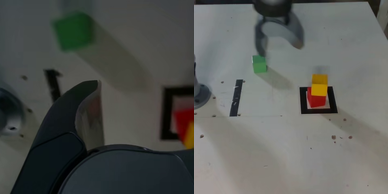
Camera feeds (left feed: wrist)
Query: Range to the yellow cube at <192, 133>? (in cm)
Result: 22.0
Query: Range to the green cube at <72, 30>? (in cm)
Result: 19.5
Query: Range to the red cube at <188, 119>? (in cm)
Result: 24.0
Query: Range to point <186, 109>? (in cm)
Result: 25.8
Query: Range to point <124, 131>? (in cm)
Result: 29.4
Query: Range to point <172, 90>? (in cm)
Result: 24.8
